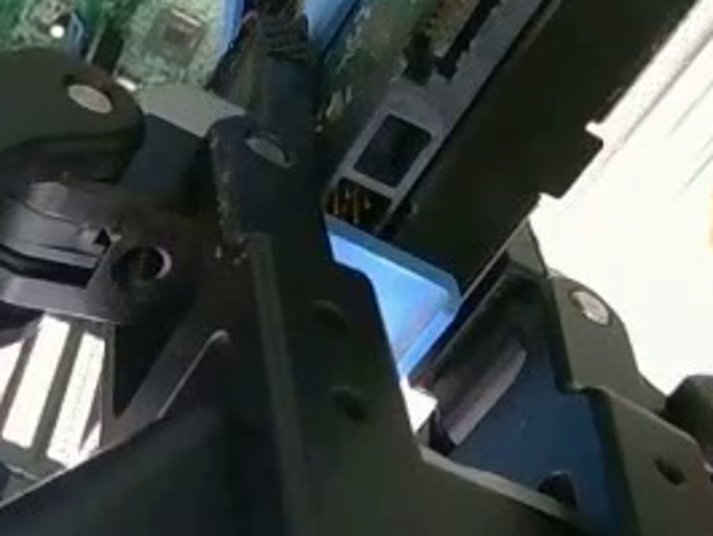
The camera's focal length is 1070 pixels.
So how far away from us is the spot at pixel column 376, row 467 in this picture? Tell me briefly. About 0.077 metres.
Give the depth of the spot at pixel column 566, row 231 relative to the camera. Tell me briefly. About 0.526 metres.
In this photo, does the spot at pixel column 1, row 4 lie less than 1.1 metres from the point the shot was taken from? (yes/no) Yes.
What distance separates the spot at pixel column 360, row 119 from the camera? Tell me briefly. It's 0.125 metres away.
Does the camera see the spot at pixel column 151, row 261 from a shorter distance than the spot at pixel column 676, row 54? (yes/no) Yes.
Please compute the straight-line distance between the spot at pixel column 566, row 231 and the spot at pixel column 1, row 4. Tell me briefly. It comes to 0.284 metres.
What's the distance from my viewpoint to the spot at pixel column 499, row 355? Tell me briefly. Roughly 0.126 metres from the viewpoint.
Estimate the real-world distance between the spot at pixel column 360, row 119 and the spot at pixel column 376, row 467. Tell me briefly. approx 0.057 metres
